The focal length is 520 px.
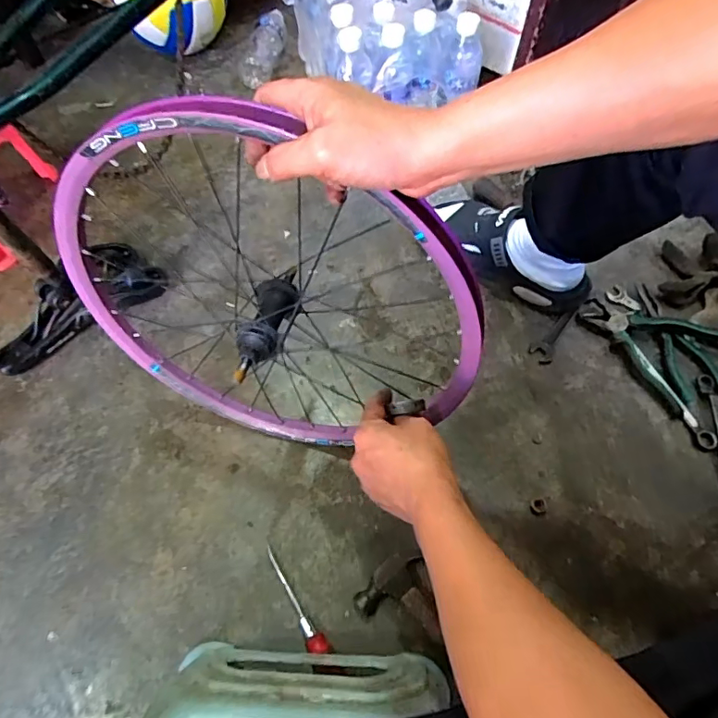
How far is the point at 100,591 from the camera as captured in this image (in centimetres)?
58.4

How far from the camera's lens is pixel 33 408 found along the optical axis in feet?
2.268

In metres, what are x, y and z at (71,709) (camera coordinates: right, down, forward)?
(-0.296, 0.361, 0.536)

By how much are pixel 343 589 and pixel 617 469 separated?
14.96 inches

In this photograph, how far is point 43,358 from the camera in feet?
2.336

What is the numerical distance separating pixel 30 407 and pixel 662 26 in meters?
0.767

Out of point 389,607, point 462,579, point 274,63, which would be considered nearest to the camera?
point 462,579

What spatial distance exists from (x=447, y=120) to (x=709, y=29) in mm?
134

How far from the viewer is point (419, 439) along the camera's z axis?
0.432 m

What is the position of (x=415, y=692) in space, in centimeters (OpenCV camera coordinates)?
(4.6, 26.8, 41.7)

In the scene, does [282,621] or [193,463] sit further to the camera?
[193,463]

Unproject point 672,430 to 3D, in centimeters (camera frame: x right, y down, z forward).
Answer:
(41.3, 9.5, 68.4)

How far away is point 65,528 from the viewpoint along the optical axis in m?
0.618

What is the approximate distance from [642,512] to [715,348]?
283 mm

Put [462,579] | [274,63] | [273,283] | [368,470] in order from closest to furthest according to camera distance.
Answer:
[462,579] < [368,470] < [273,283] < [274,63]

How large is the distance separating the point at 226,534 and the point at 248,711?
275mm

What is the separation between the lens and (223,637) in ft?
1.849

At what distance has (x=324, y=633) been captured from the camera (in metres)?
0.569

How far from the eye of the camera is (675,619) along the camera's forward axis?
1.842 feet

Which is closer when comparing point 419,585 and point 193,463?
point 419,585

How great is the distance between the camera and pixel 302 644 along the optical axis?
1.833ft

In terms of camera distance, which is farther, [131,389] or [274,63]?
[274,63]

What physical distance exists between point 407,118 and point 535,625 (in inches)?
11.68
